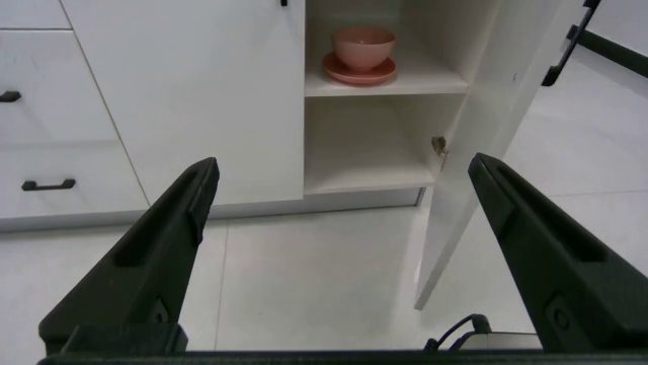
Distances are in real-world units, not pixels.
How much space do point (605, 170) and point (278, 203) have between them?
3.925ft

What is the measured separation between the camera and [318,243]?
2.922ft

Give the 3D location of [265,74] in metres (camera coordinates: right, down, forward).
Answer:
(-0.113, -0.218, 0.641)

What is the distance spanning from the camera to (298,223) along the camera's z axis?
36.72 inches

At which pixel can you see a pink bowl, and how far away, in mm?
(366, 46), 695 mm

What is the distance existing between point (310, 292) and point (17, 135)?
0.691 meters

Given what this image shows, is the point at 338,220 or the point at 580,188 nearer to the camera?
the point at 338,220

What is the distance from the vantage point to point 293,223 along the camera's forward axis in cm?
93.2

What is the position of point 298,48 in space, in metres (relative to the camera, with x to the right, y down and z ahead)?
(-0.049, -0.259, 0.619)

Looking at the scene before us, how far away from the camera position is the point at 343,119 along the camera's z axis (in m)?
1.093

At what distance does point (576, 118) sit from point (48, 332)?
186.4 cm

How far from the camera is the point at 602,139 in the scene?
136.6 cm

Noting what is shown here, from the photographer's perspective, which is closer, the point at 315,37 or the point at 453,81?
the point at 453,81

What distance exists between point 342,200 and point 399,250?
0.685ft

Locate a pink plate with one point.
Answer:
[360,70]

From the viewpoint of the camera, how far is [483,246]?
91.1cm

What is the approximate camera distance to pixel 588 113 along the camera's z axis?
150.9 centimetres

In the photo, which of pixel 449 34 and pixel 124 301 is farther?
pixel 449 34

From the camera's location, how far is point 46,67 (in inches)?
23.02
